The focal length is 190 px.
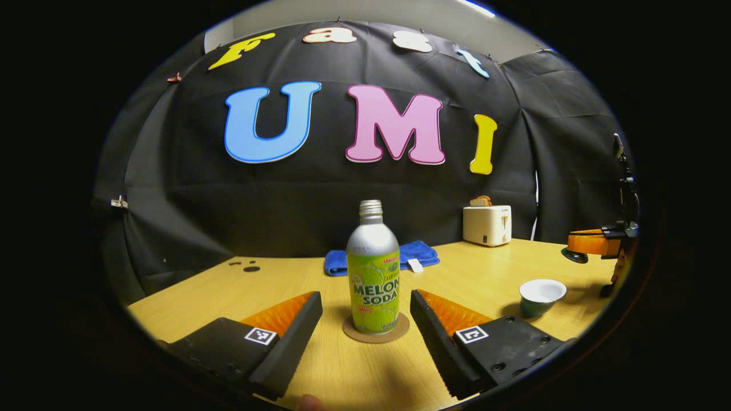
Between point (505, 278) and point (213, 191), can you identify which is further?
point (213, 191)

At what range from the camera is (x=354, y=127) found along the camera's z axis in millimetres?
520

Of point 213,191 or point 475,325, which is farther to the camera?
point 213,191

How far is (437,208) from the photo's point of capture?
2.073ft

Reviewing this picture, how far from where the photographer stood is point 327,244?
57.0cm

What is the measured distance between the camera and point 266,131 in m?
0.456

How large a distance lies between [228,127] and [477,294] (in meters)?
0.839

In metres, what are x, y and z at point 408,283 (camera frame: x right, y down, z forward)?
(0.098, 0.198, 0.376)

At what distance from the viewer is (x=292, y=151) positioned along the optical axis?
48.7 centimetres

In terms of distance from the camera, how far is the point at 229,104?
1.318 ft

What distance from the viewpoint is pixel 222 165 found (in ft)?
1.448

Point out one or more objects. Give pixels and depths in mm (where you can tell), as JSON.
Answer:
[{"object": "dark lid", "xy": [574, 256]}, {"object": "round coaster", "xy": [375, 334], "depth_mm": 200}, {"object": "uncovered teacup", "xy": [541, 295]}]

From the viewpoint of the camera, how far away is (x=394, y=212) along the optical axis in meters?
0.593

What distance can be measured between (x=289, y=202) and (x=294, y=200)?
19 millimetres

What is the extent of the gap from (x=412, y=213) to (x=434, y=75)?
70.2 centimetres

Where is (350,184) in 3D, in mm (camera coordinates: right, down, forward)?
(-43, -77, 549)

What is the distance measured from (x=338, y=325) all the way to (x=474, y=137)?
2.806 ft

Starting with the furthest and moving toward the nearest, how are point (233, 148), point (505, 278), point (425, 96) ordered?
point (425, 96) > point (233, 148) > point (505, 278)
